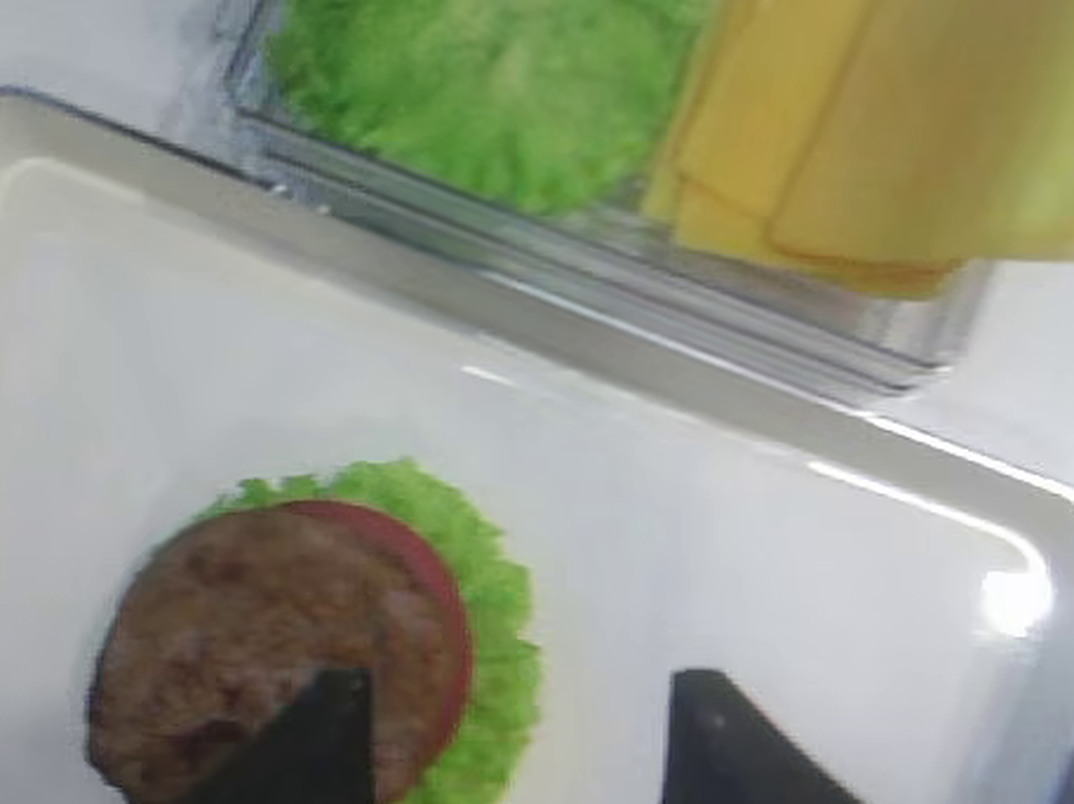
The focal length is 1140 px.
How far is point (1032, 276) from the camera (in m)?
0.336
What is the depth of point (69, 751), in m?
0.334
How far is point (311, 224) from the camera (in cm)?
33.0
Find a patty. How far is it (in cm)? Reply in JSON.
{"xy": [259, 600], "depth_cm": 30.4}
